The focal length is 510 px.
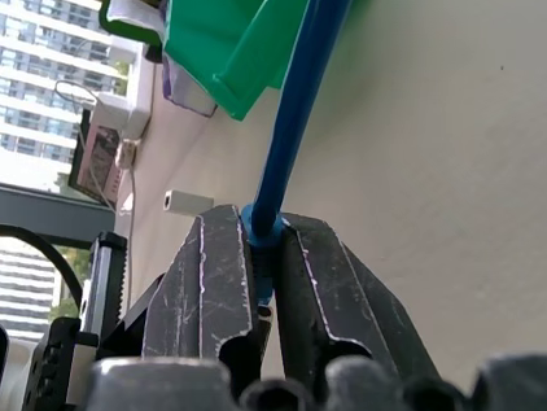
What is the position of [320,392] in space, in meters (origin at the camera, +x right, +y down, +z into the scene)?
(0.006, 0.023, 0.062)

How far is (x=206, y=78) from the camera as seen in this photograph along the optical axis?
1.015 feet

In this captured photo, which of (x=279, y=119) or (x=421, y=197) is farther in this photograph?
(x=421, y=197)

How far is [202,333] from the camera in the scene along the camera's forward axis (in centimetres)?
6.2

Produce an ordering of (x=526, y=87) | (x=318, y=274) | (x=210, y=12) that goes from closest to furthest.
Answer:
1. (x=318, y=274)
2. (x=526, y=87)
3. (x=210, y=12)

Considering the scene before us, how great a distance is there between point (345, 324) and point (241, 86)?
0.253 metres

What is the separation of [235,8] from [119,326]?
24.5 cm

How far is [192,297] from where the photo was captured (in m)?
0.068

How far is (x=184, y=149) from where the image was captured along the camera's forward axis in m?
0.514

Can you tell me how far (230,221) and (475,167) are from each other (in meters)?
0.123

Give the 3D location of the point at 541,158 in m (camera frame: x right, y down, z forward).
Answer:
(0.079, -0.014, 0.160)

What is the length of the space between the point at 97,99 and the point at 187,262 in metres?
0.686

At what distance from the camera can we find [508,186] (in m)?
0.168

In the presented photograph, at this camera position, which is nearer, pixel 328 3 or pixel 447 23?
pixel 328 3

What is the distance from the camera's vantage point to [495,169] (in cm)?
17.4

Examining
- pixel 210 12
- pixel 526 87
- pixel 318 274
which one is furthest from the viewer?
pixel 210 12

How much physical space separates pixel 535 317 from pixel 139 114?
635 mm

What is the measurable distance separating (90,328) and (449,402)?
141 mm

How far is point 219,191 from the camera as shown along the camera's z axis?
1.300ft

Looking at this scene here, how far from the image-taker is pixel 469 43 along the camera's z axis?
19.7 centimetres

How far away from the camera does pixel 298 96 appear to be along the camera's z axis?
0.241ft

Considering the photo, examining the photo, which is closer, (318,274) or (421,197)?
(318,274)

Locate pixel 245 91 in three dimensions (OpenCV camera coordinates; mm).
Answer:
(-17, -68, 305)
